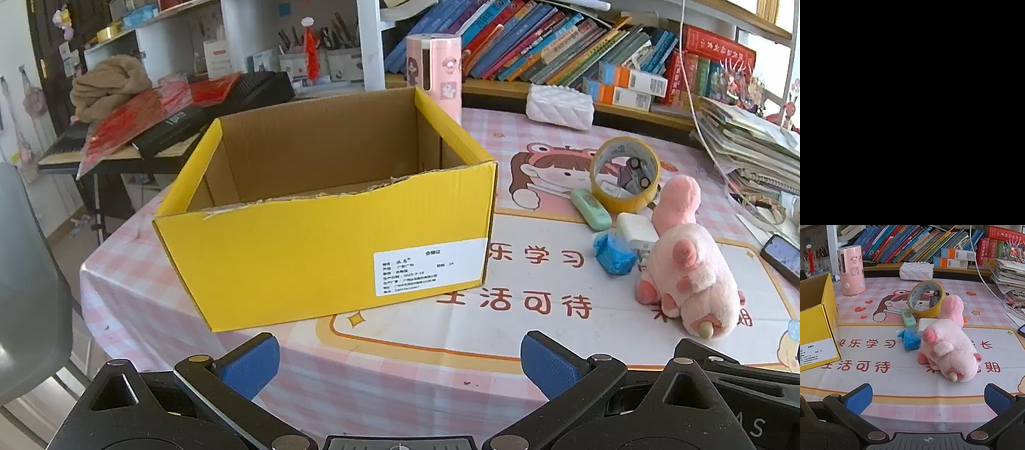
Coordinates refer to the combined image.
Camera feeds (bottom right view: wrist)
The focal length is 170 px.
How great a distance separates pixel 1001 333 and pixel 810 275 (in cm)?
94.6

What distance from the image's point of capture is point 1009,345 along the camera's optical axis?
1.110 feet

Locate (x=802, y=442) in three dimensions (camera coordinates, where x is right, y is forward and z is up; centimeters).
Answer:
(-3.9, 4.3, -3.5)

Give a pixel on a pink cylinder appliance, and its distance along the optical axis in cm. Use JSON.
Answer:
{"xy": [850, 269], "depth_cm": 50.4}

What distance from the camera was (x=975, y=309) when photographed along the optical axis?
18.34 inches

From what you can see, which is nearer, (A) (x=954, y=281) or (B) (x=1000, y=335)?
(B) (x=1000, y=335)

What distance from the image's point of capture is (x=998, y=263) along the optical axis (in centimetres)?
53.0

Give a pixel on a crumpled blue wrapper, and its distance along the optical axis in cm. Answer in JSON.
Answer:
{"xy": [909, 339], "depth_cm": 32.3}

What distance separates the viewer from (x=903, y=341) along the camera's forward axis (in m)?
0.336

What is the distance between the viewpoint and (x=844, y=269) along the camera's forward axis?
1.633 ft

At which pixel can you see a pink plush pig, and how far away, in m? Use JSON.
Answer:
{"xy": [948, 349], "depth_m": 0.245}

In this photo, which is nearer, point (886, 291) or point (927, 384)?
point (927, 384)

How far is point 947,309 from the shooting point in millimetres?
330

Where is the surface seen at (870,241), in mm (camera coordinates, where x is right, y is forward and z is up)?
(-198, 696, 436)

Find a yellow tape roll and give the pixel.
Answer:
(926,297)

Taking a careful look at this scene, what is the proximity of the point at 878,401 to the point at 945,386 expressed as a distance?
0.105 metres

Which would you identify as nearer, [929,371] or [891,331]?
[929,371]

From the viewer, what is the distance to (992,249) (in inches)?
27.27

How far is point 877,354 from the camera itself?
326mm

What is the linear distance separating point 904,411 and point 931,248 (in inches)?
26.75

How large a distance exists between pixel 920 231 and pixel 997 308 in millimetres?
465

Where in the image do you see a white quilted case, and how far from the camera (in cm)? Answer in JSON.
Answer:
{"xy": [916, 269], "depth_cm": 60.7}
